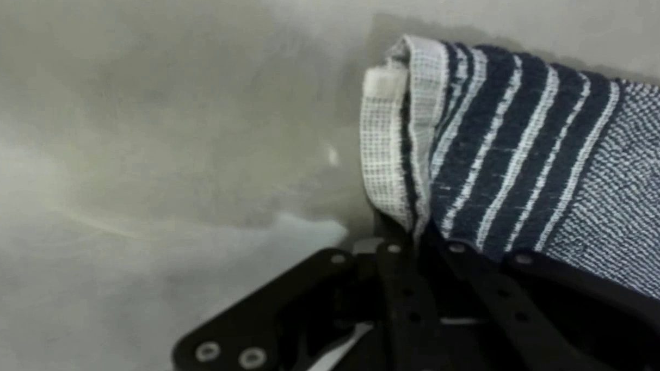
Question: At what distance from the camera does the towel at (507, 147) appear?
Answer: It's about 6 inches away.

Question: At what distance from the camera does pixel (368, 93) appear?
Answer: It's about 5 inches away.

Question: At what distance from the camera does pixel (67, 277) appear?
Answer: It's about 6 inches away.

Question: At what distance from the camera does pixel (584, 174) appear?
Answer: It's about 7 inches away.

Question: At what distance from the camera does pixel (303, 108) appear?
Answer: It's about 6 inches away.

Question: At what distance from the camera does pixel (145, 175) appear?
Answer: It's about 5 inches away.

